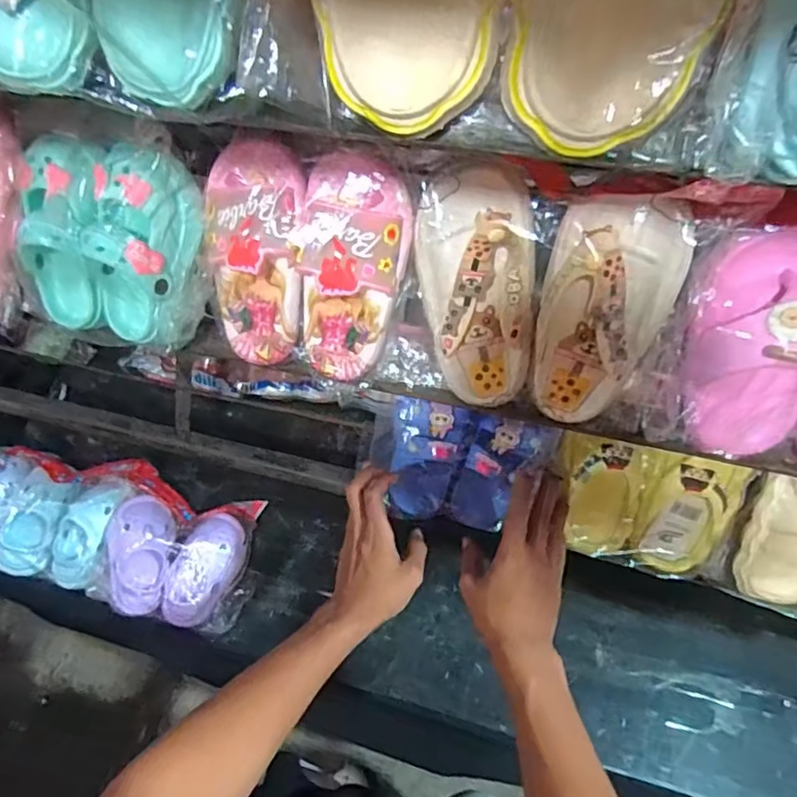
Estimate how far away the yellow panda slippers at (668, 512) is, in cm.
60.4
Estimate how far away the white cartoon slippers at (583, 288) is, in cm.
43.1
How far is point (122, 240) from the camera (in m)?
0.45
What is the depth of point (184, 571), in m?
0.76
